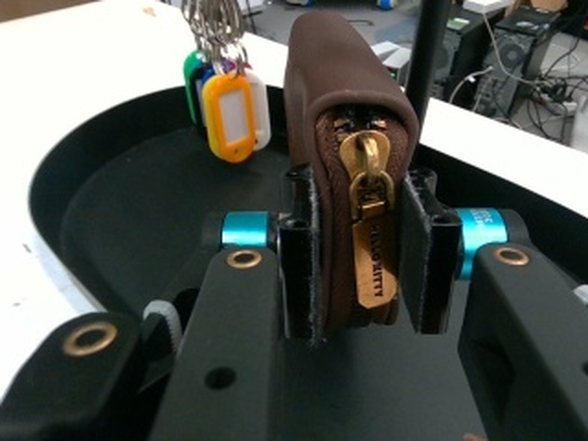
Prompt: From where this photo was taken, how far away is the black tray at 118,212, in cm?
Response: Depth: 21.3 cm.

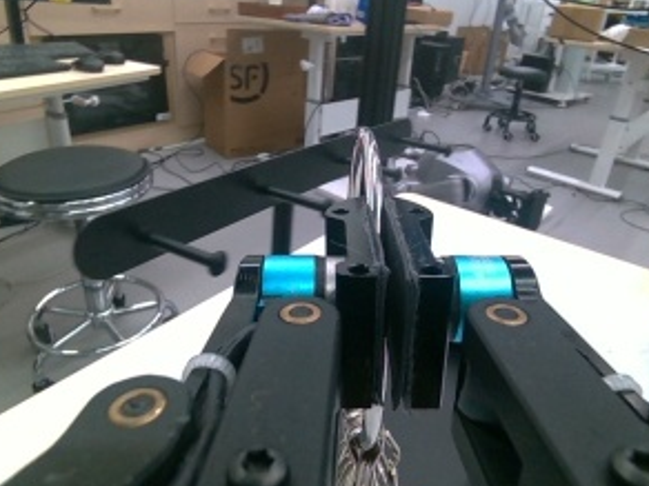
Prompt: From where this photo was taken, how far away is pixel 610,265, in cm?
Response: Depth: 56.4 cm.

